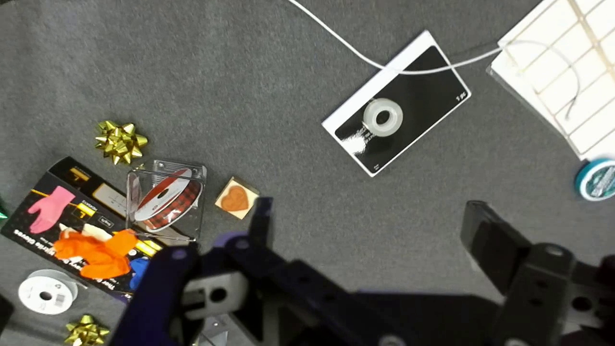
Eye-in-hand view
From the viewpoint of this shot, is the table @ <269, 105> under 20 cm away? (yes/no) No.
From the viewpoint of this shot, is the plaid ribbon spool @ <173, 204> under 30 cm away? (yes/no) No.
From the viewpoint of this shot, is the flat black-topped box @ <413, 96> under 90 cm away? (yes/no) Yes.
